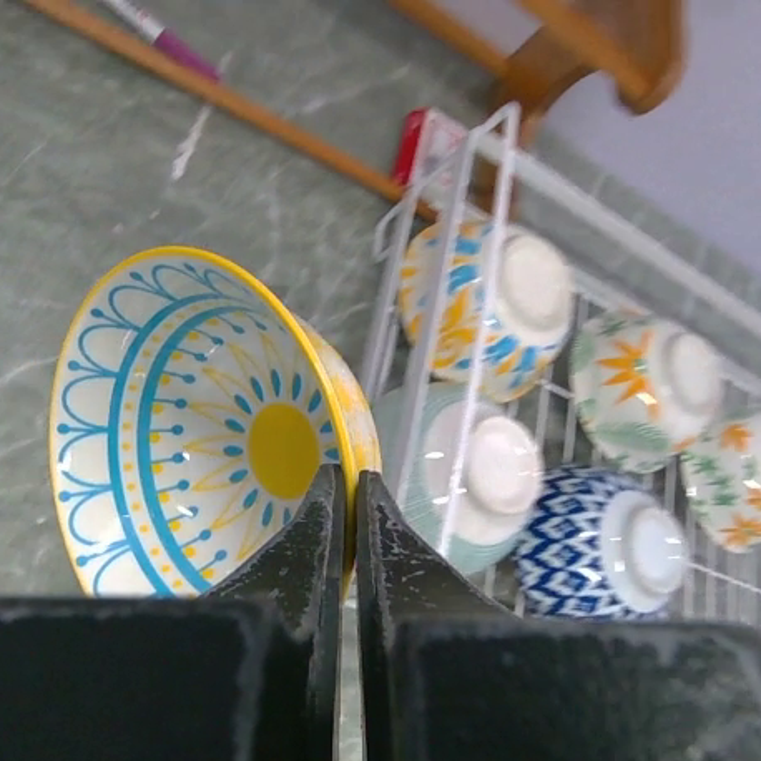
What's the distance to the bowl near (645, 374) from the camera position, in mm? Approx. 420mm
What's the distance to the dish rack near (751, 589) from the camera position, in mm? Approx. 559mm
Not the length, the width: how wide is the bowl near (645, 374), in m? Approx. 0.104m
